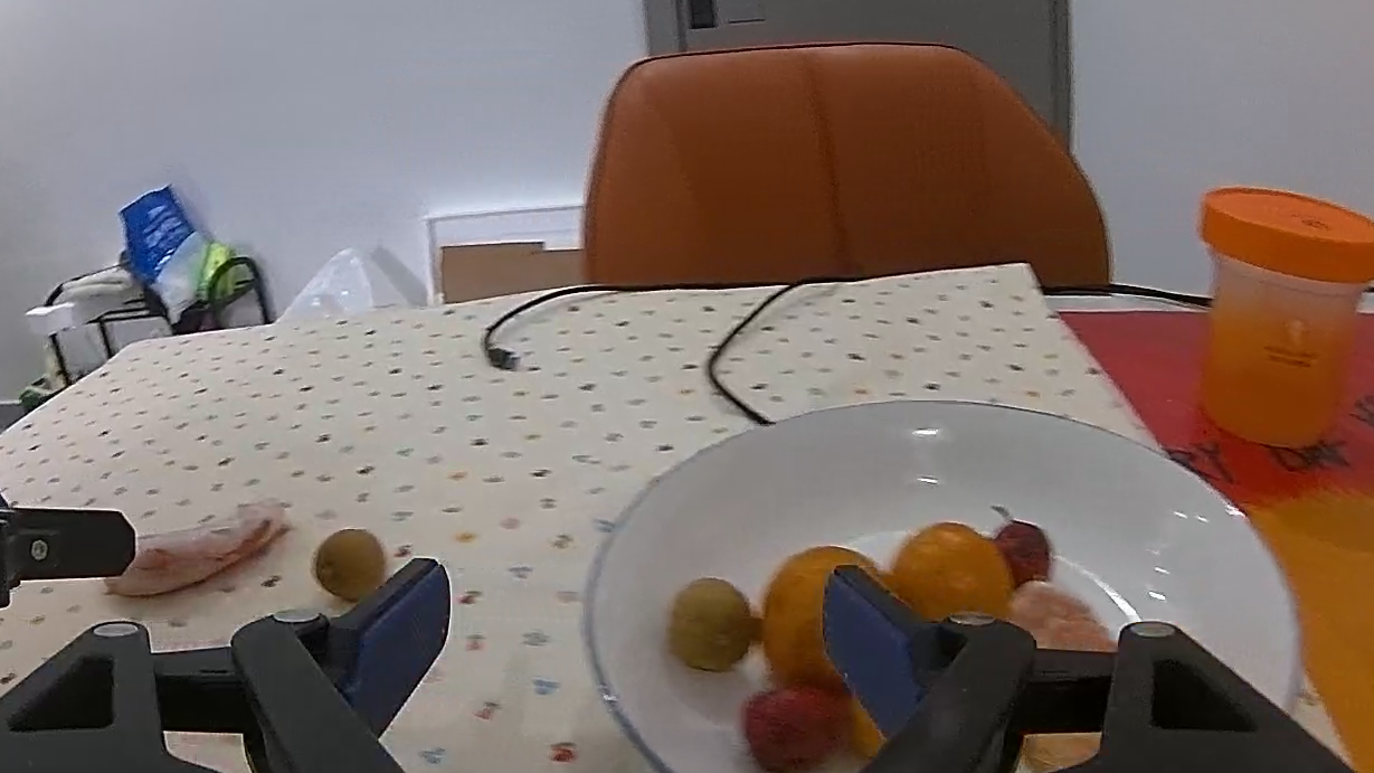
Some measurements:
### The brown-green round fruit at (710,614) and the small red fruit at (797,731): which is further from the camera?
brown-green round fruit

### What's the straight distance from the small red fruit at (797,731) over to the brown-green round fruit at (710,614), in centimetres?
4

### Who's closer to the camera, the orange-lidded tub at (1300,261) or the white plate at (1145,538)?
white plate

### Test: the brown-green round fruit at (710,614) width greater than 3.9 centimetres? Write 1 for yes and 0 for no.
0

